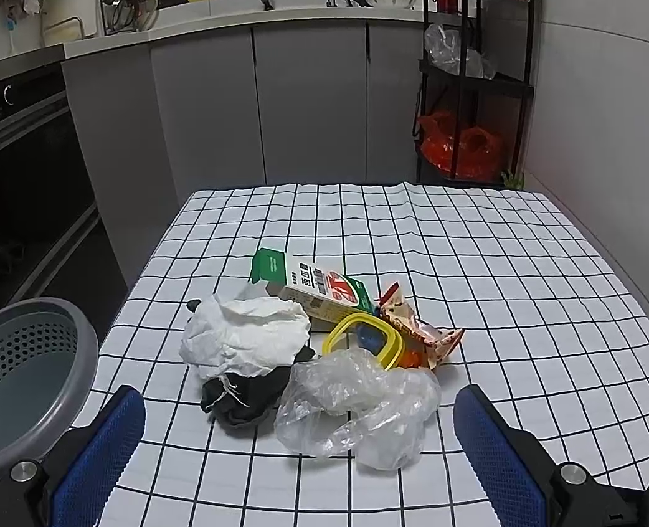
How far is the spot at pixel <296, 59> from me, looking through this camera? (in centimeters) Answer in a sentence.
Its depth is about 108.5 cm.
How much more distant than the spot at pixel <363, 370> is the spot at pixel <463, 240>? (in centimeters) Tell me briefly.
About 25.3 cm.
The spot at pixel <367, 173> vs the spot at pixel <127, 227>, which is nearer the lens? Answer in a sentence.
Pretty sure it's the spot at pixel <127, 227>.
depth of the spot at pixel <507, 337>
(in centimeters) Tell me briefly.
About 37.4 cm from the camera.
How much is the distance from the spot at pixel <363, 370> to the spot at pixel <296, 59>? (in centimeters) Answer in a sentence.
They're about 109.0 cm apart.
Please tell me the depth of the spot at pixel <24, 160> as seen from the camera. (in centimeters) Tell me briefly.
54.4 cm.
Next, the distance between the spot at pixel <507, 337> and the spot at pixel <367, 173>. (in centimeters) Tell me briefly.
Roughly 101.6 cm.
